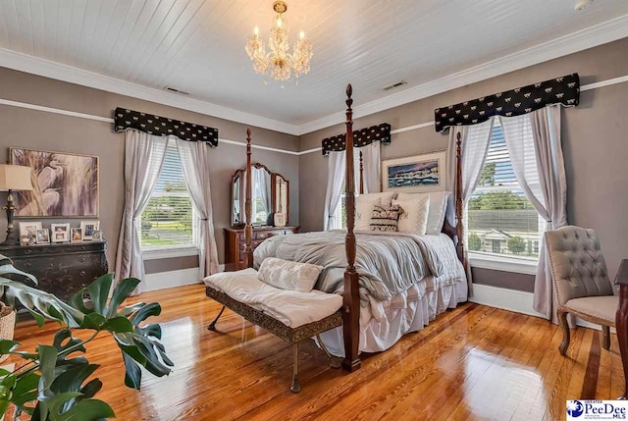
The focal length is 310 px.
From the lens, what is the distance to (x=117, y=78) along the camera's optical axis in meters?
3.87

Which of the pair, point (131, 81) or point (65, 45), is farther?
point (131, 81)

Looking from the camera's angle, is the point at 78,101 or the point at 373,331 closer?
the point at 373,331

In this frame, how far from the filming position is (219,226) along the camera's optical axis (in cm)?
499

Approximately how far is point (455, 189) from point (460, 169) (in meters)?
0.26

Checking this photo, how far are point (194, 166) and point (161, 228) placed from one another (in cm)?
104

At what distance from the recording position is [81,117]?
148 inches

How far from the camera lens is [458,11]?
8.50 ft

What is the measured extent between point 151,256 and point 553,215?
4933mm

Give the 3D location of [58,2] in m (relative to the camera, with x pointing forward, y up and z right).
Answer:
(2.47, 1.68, -2.06)

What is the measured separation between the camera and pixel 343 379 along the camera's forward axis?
211 centimetres

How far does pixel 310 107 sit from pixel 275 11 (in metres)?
2.46

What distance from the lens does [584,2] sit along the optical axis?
240 cm

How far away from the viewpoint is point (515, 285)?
11.2ft

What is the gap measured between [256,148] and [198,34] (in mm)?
2630

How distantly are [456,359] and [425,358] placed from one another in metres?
0.23

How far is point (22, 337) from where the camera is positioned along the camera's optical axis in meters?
2.81

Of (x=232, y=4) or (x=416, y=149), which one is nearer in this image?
(x=232, y=4)

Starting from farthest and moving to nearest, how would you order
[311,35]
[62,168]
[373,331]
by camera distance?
[62,168]
[311,35]
[373,331]

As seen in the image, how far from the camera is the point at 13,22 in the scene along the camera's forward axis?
8.93 feet

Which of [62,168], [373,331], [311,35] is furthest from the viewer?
[62,168]

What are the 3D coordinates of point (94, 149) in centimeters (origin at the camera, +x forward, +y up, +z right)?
(386, 77, -277)

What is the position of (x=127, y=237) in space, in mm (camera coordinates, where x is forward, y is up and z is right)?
(4012, -361, -2454)
